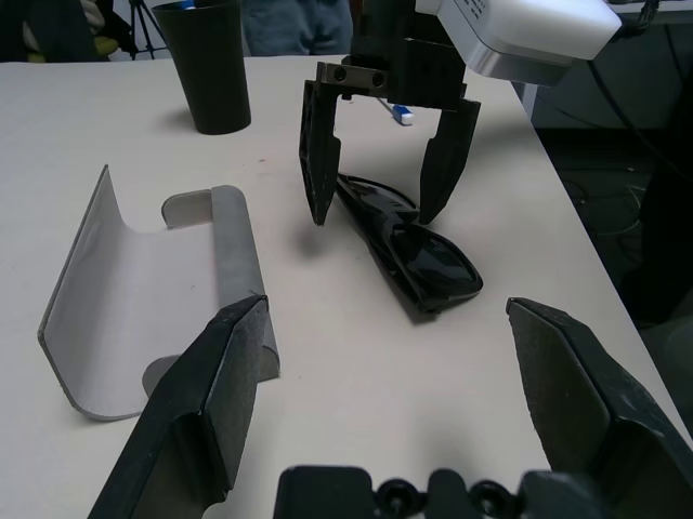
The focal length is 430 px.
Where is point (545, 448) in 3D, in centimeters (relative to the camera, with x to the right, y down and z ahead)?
(4.5, 4.2, 9.6)

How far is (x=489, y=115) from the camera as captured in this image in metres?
0.43

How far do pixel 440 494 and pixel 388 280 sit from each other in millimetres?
180

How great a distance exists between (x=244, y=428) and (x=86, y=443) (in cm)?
11.8

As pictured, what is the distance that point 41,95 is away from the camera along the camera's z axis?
605mm

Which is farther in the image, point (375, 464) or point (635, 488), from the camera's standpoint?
point (375, 464)

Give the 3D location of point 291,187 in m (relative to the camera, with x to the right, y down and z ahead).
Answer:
(-0.045, -0.061, 0.336)

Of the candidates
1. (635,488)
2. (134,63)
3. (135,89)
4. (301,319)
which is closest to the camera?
(635,488)

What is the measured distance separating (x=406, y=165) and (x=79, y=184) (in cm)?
28.5

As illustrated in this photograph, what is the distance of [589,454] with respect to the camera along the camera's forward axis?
0.08 meters

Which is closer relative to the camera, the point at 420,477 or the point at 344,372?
the point at 420,477

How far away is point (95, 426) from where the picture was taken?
0.18 meters

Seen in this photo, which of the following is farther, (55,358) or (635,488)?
(55,358)

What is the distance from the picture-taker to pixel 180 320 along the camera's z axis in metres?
0.22

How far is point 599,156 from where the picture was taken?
1897 millimetres

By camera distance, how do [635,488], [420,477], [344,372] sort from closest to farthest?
[635,488]
[420,477]
[344,372]

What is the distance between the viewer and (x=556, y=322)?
0.10 m

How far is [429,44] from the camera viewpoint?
0.660 feet

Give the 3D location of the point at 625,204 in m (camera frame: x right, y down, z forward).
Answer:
(1.042, -0.226, 1.583)

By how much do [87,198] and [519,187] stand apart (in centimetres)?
34.3

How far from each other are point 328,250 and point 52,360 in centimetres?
15.4

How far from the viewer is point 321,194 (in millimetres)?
227

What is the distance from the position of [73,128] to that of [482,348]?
20.34 inches
